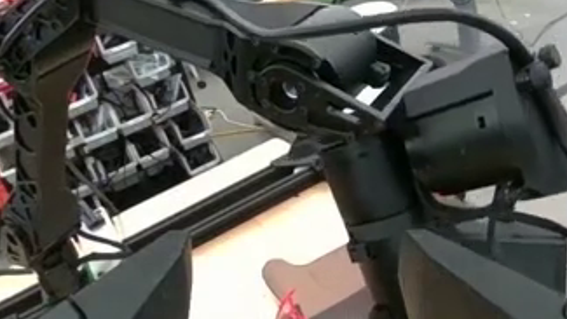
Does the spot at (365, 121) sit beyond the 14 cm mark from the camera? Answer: yep
